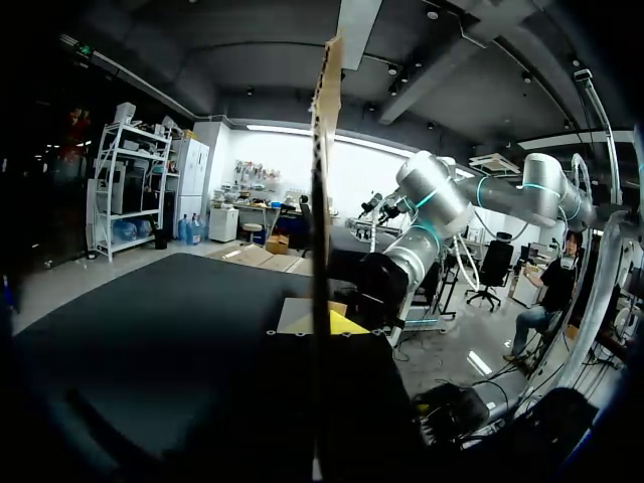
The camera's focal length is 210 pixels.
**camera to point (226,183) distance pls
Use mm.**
Its depth is about 4612 mm.

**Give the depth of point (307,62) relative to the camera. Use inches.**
About 104 in.

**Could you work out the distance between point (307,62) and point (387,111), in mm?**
I get 1707 mm.

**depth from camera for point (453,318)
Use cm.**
It's about 204 cm away.

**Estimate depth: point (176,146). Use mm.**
I'd say 3034 mm.

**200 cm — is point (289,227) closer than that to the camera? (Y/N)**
N

